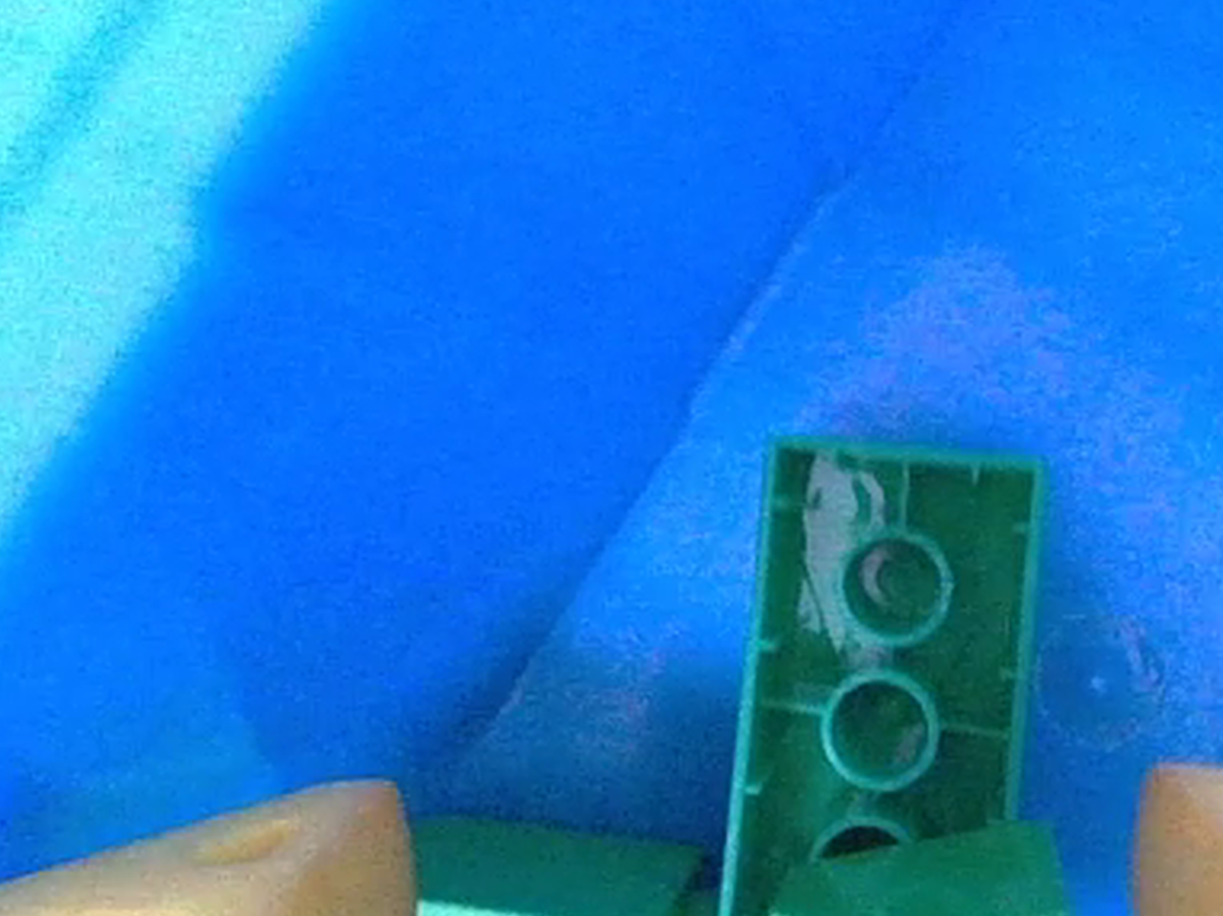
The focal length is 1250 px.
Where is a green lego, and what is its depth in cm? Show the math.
Position in the image: (888, 670)
Edges: (739, 718), (1020, 748)
Size in the image = √((1020 - 739)² + (748 - 718)²) = 283 px
True size ≈ 3.1 cm
Distance from the camera = focal length × true size / size in the image = 1250 × 3.1 / 283 = 13.7 cm
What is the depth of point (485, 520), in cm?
12.6
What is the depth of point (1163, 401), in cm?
16.1
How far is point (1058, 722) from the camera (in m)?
0.158
